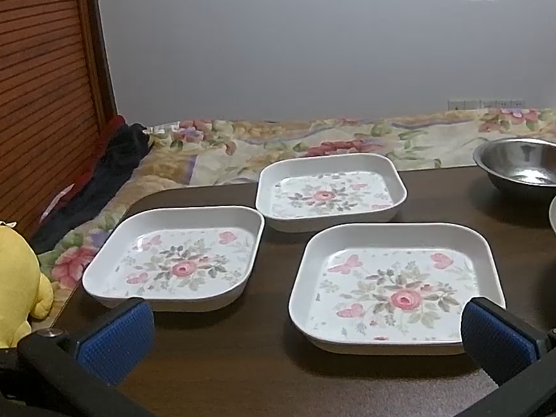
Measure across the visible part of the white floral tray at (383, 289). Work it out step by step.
Actual size ≈ 15.2 cm
Edges: (292, 290), (500, 288)
Apparent size = √((500 - 292)² + (290 - 288)²) = 208 px
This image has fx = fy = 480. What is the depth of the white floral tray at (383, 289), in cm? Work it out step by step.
Depth = focal length × actual size / apparent size = 480 × 15.2 / 208 = 35.1 cm
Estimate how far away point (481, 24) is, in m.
2.084
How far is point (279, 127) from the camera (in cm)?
160.8
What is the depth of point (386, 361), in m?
0.289
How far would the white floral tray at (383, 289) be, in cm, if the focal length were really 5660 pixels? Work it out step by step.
Depth = focal length × actual size / apparent size = 5660 × 15.2 / 208 = 413.6 cm
